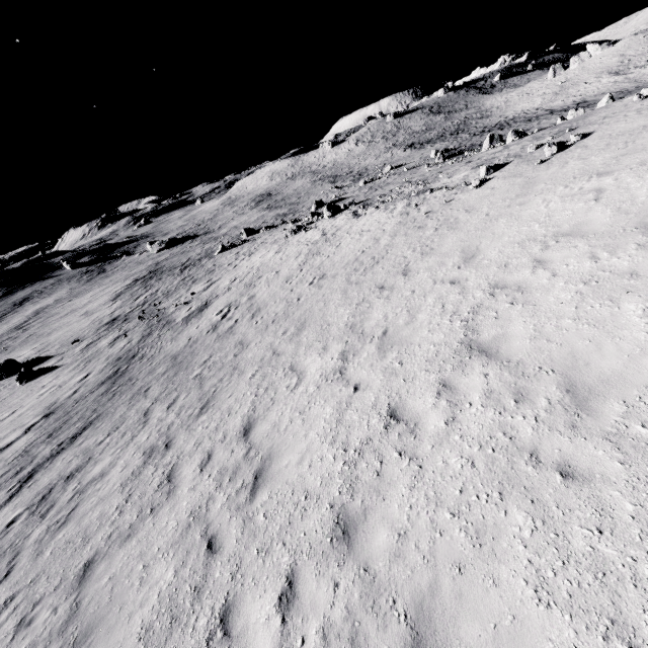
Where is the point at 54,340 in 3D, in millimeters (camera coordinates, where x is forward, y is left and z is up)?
(30828, 25674, -1590)

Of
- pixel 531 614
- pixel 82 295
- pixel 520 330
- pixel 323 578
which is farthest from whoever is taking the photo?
pixel 82 295

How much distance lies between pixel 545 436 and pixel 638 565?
1.60 m

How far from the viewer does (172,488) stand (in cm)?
769

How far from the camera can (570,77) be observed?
63.3 meters

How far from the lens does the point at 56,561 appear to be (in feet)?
23.9

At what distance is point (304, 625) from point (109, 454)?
345 inches

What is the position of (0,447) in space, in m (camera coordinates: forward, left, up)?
(13.77, 13.75, -5.23)

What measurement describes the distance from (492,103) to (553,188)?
92495 mm

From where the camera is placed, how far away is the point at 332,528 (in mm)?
5148

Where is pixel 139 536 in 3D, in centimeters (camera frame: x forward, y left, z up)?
(691, 394, -452)

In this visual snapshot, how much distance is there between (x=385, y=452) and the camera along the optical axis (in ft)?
19.0

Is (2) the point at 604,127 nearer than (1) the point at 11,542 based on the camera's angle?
No

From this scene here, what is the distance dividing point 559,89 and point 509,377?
83.7 m

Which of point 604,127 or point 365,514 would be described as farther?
point 604,127

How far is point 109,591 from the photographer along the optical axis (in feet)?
20.0

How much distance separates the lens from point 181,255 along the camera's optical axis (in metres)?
51.8

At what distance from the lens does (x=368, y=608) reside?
4094mm

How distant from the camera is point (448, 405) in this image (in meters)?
5.89

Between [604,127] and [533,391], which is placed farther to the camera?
[604,127]

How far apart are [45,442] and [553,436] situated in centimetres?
1643

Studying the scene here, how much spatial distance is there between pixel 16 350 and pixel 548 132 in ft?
155

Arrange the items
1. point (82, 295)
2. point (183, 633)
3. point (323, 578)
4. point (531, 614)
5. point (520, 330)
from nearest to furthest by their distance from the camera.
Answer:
point (531, 614) < point (323, 578) < point (183, 633) < point (520, 330) < point (82, 295)
